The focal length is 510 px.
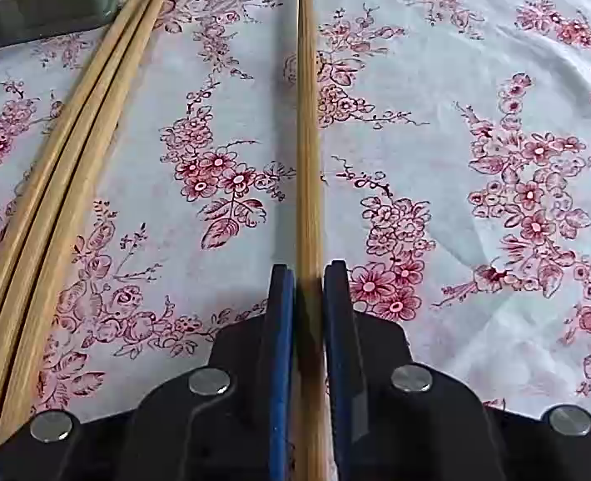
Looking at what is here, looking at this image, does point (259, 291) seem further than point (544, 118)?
No

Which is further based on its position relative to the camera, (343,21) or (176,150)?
(343,21)

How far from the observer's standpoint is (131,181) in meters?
0.151

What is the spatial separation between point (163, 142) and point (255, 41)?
0.057 metres

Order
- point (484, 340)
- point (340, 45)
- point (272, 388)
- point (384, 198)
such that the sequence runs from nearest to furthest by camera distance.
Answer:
point (272, 388) → point (484, 340) → point (384, 198) → point (340, 45)

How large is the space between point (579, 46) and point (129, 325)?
19.4 cm

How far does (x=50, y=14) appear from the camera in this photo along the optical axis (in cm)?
18.9

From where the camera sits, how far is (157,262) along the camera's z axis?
0.446 feet

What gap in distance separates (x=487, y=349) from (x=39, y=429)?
9.8 centimetres

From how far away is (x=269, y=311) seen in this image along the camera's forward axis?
0.103 meters

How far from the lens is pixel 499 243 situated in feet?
0.433

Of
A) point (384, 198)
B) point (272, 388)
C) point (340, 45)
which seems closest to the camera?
point (272, 388)

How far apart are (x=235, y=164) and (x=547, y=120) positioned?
10.4 centimetres

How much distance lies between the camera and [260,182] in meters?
0.148

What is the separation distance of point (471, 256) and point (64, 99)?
0.150 meters

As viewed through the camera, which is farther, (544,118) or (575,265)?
(544,118)

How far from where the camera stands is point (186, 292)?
5.17 inches

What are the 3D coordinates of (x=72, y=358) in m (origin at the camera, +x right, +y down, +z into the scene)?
(-0.057, 0.032, 0.122)

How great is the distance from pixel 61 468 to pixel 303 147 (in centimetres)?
11.2

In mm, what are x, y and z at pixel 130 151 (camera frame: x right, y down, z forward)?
(-53, -27, 158)

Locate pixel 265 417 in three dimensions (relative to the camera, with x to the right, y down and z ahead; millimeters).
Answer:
(-5, 28, 79)

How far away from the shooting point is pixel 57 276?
0.132 metres

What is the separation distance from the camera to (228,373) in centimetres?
8.5
